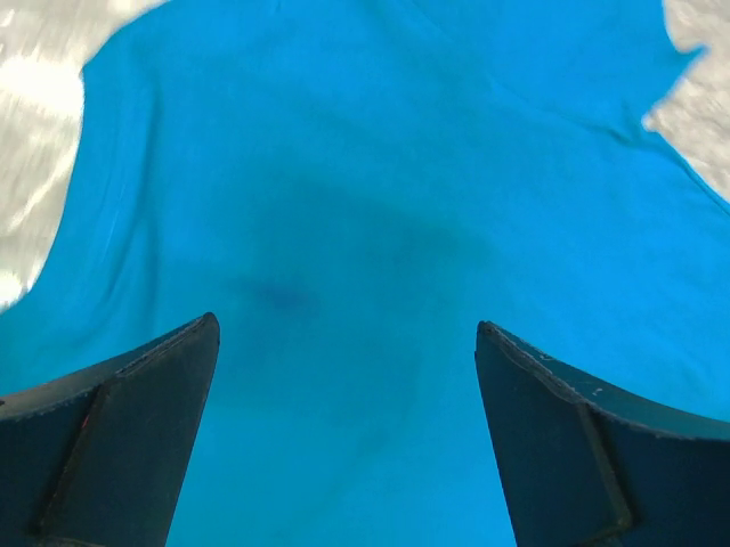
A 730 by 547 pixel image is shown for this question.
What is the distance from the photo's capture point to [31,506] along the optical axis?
0.222ft

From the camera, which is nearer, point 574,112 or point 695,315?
point 574,112

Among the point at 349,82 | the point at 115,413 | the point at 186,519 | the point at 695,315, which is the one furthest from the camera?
the point at 695,315

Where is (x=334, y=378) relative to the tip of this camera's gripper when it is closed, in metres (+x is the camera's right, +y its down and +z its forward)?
(-0.011, 0.044, 0.120)

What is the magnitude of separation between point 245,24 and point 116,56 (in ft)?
0.198

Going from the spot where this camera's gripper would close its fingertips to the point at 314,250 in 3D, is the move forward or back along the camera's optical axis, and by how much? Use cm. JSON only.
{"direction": "forward", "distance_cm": 9.9}

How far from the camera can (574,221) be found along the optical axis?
0.299 metres

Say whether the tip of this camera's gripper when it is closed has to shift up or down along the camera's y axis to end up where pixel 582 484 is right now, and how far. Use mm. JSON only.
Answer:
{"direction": "down", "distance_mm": 18}

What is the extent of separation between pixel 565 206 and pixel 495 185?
0.057 metres

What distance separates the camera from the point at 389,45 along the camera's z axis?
235mm

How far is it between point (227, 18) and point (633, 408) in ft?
0.741

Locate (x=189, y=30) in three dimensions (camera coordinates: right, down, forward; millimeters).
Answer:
(-81, -115, 205)

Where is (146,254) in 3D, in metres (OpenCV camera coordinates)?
(-0.108, -0.011, 0.221)

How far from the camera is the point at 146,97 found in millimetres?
206

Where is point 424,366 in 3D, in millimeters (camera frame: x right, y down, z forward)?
(40, 58, 287)

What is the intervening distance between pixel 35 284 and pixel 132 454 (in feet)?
0.520

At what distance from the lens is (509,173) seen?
0.276 meters

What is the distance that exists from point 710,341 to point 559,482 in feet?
1.254

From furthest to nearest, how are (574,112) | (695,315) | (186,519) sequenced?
(695,315), (574,112), (186,519)

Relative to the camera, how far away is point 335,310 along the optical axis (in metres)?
0.260

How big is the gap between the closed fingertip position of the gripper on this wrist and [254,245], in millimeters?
108

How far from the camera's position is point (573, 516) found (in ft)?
0.262

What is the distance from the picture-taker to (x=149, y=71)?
205 mm

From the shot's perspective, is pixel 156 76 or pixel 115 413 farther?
pixel 156 76

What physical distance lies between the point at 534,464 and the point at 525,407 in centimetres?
1.2

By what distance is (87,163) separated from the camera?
20.5cm

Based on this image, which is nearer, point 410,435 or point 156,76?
point 156,76
